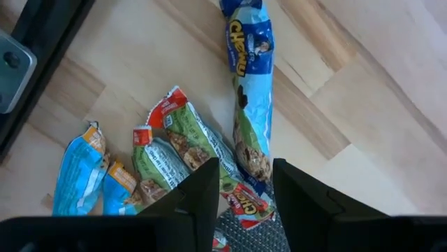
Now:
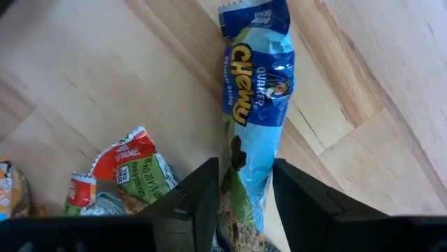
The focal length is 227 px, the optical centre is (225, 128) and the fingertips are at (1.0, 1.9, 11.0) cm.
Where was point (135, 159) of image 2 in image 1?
[174, 109]
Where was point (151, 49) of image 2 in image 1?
[176, 33]
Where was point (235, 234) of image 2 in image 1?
[248, 157]
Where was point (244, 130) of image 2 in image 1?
[244, 79]
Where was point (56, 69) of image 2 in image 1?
[116, 57]
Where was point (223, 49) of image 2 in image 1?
[224, 26]
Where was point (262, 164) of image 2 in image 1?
[260, 103]
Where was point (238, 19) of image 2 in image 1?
[232, 3]
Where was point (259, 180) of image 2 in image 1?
[260, 115]
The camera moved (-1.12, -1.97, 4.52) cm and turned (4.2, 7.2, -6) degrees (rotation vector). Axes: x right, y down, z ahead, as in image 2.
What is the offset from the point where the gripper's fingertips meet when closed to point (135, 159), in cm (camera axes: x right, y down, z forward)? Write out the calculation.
Match in image 1: (174, 109)
Lens distortion: small
Corrected for the turn = (174, 109) rotated by (-4.2, -7.2, 6) degrees = (145, 118)
Shift in y = 118 - 159 = -41 px
Pixels from centre = 118 - 128 = -10 px
Depth = (focal length * move down - pixels from centre * move ahead) / shift = (227 * (-1.97) - (-10) * 4.52) / (-41) = (-447.19 - (-45.2)) / (-41) = -401.99 / (-41) = 9.8 cm
Right of the camera = (x - centre x) * depth / focal length = (135 - 225) * 9.8 / 227 = -3.9 cm
Down from the camera = (y - centre y) * depth / focal length = (159 - 128) * 9.8 / 227 = 1.3 cm
Offset = (right, down, depth) - fingertips = (-3.9, 1.3, 9.8) - (1.0, 1.9, 11.0) = (-4.9, -0.6, -1.2) cm
Between the fingers? maybe
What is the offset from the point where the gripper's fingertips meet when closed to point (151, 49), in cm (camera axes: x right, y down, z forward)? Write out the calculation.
Match in image 1: (176, 33)
Lens distortion: small
Corrected for the turn = (176, 33) rotated by (-4.2, -7.2, 6) degrees = (157, 43)
Shift in x = 157 - 151 = 6 px, too small to triangulate
Depth: about 10.5 cm
Right of the camera = (x - centre x) * depth / focal length = (151 - 225) * 10.5 / 227 = -3.4 cm
Down from the camera = (y - centre y) * depth / focal length = (49 - 128) * 10.5 / 227 = -3.7 cm
Offset = (right, down, depth) - fingertips = (-3.4, -3.7, 10.5) - (1.0, 1.9, 11.0) = (-4.4, -5.6, -0.5) cm
Between the fingers? no
